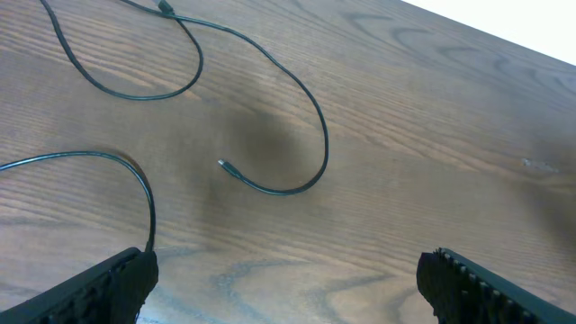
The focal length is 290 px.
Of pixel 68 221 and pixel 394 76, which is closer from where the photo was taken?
pixel 68 221

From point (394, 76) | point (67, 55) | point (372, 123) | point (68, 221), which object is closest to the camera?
point (68, 221)

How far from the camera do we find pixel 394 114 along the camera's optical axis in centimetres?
47.1

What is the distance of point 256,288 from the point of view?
0.322 metres

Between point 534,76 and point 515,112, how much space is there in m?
0.142

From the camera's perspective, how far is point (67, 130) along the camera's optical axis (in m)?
0.327

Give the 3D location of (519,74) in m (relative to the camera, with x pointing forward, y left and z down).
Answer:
(0.610, -0.484, -0.186)

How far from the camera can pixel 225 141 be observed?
374 mm

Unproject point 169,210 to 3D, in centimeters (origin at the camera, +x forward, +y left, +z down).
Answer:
(32.7, 13.5, 5.4)

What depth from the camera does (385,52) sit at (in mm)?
519

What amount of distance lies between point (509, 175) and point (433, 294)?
1.681 ft

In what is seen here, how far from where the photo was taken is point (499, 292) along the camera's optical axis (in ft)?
0.220

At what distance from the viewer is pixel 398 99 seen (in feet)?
1.592

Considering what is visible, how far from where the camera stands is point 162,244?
31.2 centimetres

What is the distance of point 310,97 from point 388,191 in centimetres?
17.6

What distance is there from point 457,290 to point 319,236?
287 mm

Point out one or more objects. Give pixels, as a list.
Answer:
- black cables (327, 145)

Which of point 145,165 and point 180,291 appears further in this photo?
point 145,165
